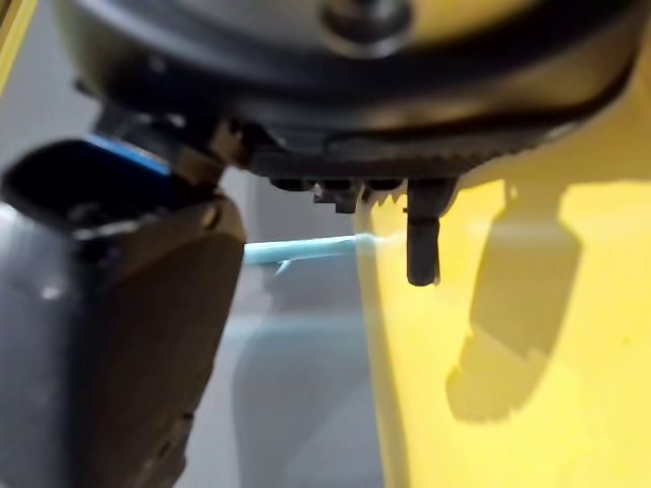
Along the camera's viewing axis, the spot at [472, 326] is 0.144 m out.
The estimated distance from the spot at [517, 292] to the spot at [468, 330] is 0.040 m.
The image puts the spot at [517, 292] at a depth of 0.114 m.
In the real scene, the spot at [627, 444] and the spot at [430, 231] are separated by 0.079 m, point to point.
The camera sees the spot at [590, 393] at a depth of 0.089 m.
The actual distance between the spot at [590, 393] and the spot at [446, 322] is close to 0.080 m.
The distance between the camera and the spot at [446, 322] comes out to 0.168 m.
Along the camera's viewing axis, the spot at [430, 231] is 0.113 m out.
